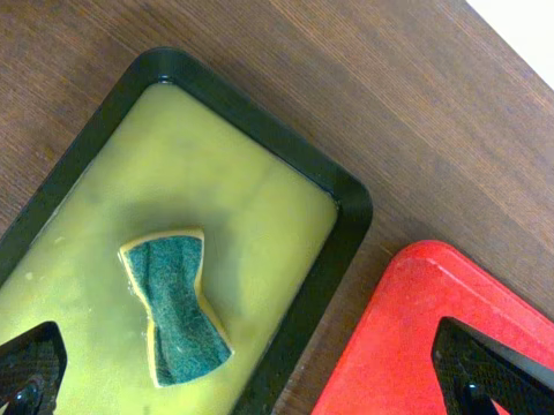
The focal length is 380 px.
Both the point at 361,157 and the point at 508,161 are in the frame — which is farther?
the point at 508,161

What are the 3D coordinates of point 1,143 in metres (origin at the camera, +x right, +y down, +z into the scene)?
(-0.177, -0.041, 0.227)

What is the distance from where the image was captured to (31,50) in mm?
239

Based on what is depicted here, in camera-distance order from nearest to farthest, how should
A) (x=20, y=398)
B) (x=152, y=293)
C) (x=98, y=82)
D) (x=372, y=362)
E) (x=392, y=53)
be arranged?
(x=20, y=398)
(x=152, y=293)
(x=98, y=82)
(x=372, y=362)
(x=392, y=53)

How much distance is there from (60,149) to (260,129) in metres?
0.14

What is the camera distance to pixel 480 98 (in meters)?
0.37

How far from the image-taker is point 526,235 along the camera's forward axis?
379 mm

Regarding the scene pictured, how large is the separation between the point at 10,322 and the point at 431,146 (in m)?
0.35

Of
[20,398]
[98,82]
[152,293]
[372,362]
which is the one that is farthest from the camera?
[372,362]

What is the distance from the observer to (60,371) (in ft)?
0.32

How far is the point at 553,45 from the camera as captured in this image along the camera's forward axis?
37.0 cm

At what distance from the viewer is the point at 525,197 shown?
1.255 feet

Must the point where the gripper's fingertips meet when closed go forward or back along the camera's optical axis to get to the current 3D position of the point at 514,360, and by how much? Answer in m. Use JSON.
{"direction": "back", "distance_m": 0.021}

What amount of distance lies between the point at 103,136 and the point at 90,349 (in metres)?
0.14

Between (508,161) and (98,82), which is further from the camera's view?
(508,161)

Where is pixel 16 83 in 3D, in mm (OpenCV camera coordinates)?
(-172, -82, 234)

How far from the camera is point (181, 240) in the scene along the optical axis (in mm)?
232

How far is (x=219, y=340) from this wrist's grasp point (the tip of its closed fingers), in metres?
0.15

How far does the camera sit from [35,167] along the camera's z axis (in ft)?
0.76

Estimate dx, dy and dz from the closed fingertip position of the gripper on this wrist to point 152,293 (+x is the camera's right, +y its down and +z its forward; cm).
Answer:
(-6.9, 1.9, 13.2)

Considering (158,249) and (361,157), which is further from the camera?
(361,157)

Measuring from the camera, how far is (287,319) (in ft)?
0.90

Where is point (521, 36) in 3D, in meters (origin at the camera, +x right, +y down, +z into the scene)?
(0.236, -0.167, 0.378)

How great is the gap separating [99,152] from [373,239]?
0.22 metres

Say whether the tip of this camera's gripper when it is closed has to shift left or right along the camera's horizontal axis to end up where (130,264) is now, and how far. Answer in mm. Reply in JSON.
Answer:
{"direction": "left", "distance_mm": 83}

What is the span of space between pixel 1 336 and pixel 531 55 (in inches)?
20.09

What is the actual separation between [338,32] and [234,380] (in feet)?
0.96
